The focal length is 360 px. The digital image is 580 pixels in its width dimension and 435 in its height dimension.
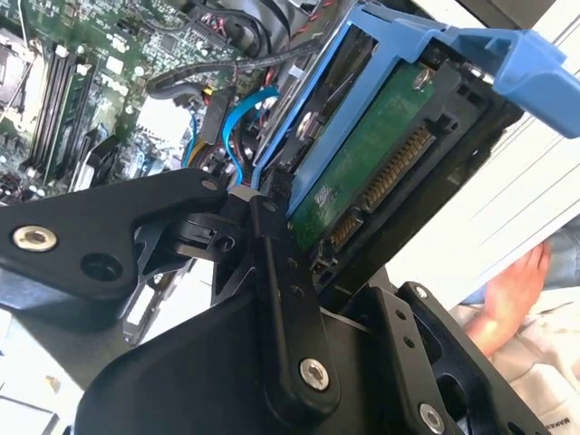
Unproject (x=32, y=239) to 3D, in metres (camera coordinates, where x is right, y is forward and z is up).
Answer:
(-0.046, 0.064, -0.004)

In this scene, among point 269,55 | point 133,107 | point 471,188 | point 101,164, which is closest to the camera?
point 269,55

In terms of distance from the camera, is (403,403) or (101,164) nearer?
(403,403)

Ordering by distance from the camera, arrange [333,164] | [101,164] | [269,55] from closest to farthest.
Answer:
[333,164]
[269,55]
[101,164]

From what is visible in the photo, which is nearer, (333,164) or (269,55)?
(333,164)

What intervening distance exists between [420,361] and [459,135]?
0.05 metres

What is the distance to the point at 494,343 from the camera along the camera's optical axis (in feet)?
1.97

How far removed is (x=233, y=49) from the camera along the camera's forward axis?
31.7 cm

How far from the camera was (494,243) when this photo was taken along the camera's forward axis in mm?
444

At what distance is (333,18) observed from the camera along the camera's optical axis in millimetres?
224

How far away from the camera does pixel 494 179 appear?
15.60 inches

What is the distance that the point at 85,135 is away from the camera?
36.5 cm

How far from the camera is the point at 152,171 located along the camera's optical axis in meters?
0.39

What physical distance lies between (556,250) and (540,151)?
1.179 feet

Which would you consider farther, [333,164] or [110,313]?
[333,164]

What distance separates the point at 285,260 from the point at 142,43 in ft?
1.02

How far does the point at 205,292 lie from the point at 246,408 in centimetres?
23.3

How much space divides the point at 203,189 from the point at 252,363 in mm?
53

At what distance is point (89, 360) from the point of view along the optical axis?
0.06 m

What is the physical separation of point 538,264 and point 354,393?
0.66 metres

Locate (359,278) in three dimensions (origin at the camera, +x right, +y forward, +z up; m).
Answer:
(0.021, 0.108, -0.019)

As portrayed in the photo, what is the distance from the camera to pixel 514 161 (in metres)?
0.38

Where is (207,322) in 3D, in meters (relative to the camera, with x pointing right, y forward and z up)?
(-0.017, 0.072, -0.021)
